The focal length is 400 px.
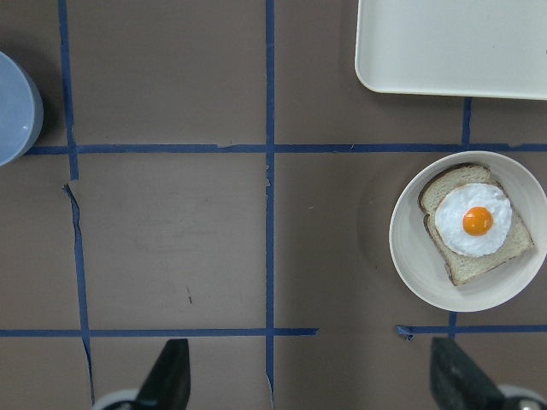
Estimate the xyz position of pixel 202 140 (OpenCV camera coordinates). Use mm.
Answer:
(-92, -78, 485)

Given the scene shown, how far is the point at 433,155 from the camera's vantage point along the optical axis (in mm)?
491

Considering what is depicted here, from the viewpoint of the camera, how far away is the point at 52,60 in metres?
0.469

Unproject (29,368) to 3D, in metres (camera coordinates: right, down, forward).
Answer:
(-0.330, 0.219, 0.524)

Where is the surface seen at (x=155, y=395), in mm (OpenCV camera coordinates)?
(-34, 54, 111)

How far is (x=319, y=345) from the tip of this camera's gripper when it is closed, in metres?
0.389

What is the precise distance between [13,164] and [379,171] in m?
0.454

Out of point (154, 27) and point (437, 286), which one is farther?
point (437, 286)

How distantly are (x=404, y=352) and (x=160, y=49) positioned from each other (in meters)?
0.494

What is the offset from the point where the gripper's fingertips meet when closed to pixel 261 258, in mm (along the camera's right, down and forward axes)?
(-32, 11, 346)

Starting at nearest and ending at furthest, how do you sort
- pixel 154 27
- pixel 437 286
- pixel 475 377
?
pixel 475 377 → pixel 154 27 → pixel 437 286

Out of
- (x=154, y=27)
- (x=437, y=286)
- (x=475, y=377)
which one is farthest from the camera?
(x=437, y=286)

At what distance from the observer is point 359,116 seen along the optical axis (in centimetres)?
48.3

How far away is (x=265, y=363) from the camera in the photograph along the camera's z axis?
527 mm

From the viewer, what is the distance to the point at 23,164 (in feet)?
1.594

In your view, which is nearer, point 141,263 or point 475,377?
point 475,377

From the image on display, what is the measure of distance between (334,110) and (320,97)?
0.023m

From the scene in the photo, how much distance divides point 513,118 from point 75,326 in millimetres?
616

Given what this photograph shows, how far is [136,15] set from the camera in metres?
0.463

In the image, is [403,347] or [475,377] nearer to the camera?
[475,377]

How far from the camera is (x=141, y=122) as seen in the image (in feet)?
1.577

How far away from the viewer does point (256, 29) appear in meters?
0.467

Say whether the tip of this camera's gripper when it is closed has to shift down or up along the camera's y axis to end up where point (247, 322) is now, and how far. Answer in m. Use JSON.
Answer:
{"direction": "down", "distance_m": 0.097}

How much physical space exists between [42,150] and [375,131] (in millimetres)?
410

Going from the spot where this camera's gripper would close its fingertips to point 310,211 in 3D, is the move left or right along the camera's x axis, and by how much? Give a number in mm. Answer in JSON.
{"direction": "right", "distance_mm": 30}

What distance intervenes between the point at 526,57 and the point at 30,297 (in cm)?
68.9

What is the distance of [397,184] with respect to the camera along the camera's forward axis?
1.626 feet
